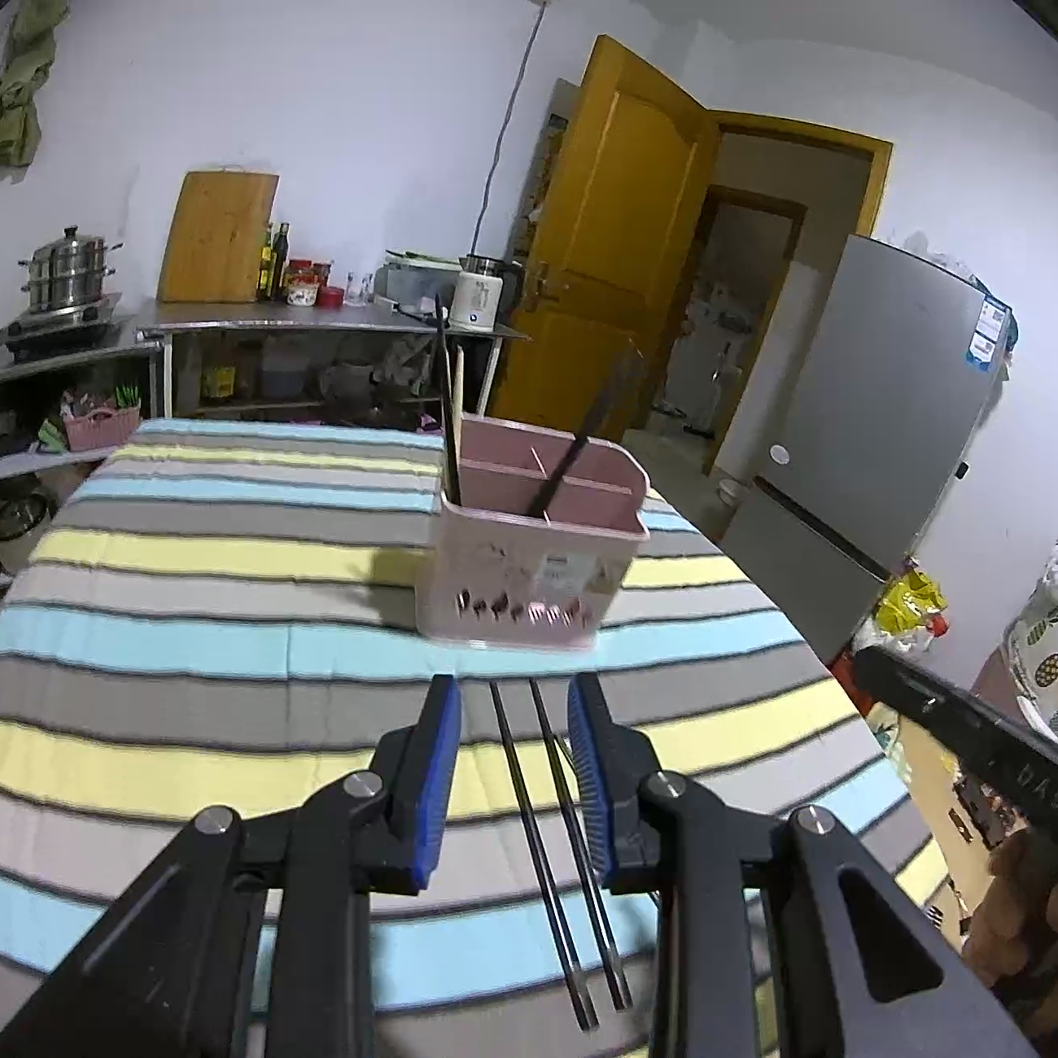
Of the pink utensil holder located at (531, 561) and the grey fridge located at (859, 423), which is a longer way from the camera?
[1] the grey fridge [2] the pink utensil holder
[1] the grey fridge

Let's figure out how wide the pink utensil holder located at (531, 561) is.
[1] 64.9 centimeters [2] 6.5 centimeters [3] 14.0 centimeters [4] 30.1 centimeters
[3] 14.0 centimeters

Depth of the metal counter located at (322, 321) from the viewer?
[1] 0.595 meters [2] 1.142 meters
[2] 1.142 meters

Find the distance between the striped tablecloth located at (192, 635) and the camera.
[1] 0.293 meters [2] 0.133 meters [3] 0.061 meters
[1] 0.293 meters

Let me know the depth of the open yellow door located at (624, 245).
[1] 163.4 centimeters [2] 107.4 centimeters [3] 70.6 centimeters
[1] 163.4 centimeters

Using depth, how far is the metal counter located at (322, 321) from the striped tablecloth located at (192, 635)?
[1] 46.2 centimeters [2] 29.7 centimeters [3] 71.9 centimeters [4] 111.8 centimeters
[4] 111.8 centimeters

